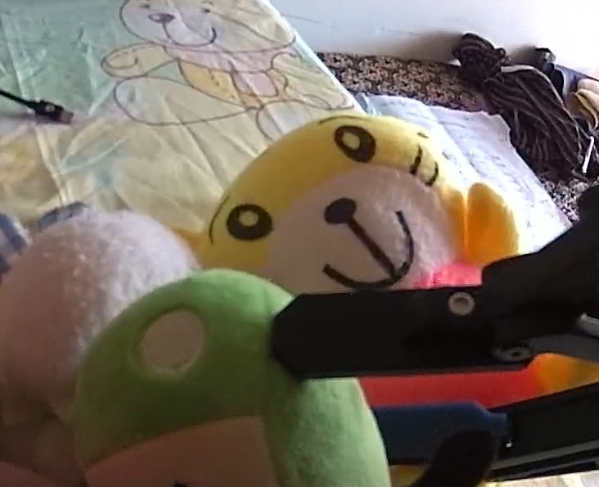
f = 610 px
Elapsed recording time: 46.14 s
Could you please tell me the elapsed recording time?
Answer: 46.14 s
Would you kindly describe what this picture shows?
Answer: A black gripper reaches in from the right over a group of plush toys, including a green one and a yellow one with a smiling face, with a printed cloth behind them.
What's the 3D distance the yellow bear plush at (x=350, y=217) to the green plush toy at (x=259, y=463)?
Answer: 4.9 in
Looking at this photo, what's the depth of the green plush toy at (x=259, y=463)?
Answer: 4.3 in
What's the distance from my viewpoint to the yellow bear plush at (x=350, y=217)?
Answer: 8.6 in
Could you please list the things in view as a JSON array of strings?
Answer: ["yellow plush toy", "green plush toy", "white fluffy plush", "black gripper", "patterned cloth with a cartoon bear", "black cable end", "dark striped cord or fabric bundle", "white papers or cloth"]
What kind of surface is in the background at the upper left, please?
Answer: A pale cloth with a cartoon print
